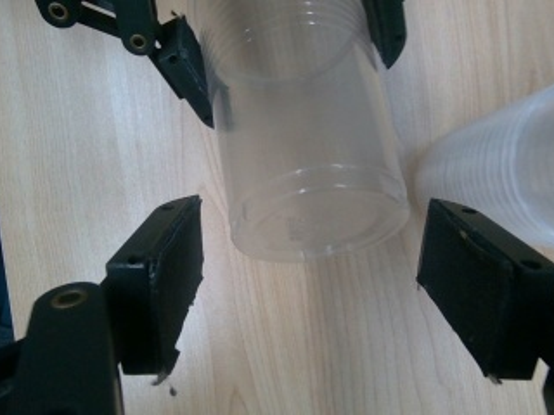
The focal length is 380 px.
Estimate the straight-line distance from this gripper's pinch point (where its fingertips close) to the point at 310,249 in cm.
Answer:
0.8

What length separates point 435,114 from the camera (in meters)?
0.243

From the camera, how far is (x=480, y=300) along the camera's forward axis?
76 millimetres

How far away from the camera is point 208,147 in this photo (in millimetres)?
236

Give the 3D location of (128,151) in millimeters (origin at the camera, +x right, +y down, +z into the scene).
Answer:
(-93, -35, 235)

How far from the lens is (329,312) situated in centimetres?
23.6

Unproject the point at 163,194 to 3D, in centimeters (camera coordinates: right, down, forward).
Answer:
(-7.1, -0.8, 23.4)

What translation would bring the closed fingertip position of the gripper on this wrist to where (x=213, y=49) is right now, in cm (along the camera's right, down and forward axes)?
(-2.9, -6.0, 1.3)

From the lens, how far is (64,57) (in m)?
0.234

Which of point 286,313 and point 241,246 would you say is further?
point 286,313

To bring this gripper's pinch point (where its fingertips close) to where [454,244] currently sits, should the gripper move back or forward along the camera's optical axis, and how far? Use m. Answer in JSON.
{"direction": "back", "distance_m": 0.026}

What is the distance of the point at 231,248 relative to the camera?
235 millimetres

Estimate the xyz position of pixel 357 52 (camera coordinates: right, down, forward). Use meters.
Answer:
(0.024, -0.046, 0.112)

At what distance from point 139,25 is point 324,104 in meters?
0.064

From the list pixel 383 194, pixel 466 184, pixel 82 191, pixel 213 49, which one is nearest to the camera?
pixel 383 194

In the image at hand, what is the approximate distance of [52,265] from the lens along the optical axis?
0.232 meters

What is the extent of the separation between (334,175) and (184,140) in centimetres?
16.9

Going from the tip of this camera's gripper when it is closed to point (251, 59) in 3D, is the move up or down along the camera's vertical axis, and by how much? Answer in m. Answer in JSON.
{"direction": "up", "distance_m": 0.050}

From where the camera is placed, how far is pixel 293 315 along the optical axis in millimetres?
235

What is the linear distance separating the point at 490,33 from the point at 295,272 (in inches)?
7.95

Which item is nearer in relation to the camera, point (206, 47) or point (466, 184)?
point (206, 47)

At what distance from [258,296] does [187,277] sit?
0.494 ft

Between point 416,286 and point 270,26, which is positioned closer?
point 270,26

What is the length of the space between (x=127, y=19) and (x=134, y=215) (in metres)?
0.144

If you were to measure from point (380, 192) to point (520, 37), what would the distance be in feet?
0.765

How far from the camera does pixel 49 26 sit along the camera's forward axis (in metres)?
0.234

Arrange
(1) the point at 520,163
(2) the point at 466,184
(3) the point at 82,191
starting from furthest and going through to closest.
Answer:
(3) the point at 82,191, (2) the point at 466,184, (1) the point at 520,163
